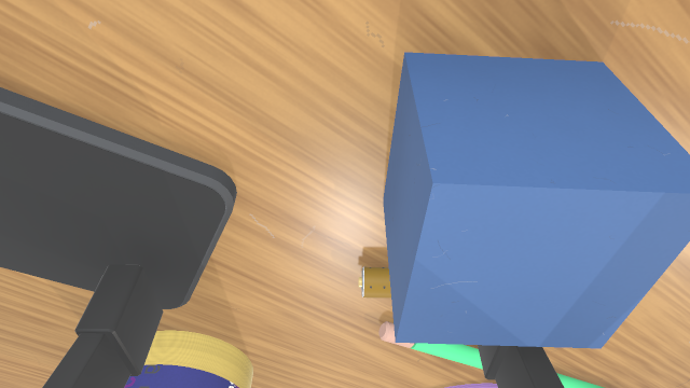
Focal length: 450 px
What's the straight-line gap from fingertip to the cube, in centimetres?

roughly 8.0cm

What's the straight-line gap from fingertip to pixel (226, 165), in centimetres?

roughly 4.6cm

What's the straight-line gap from fingertip to pixel (519, 70), in centimetres?

roughly 8.4cm

What's the straight-line gap from fingertip to pixel (46, 183), in centimetres?

roughly 8.1cm

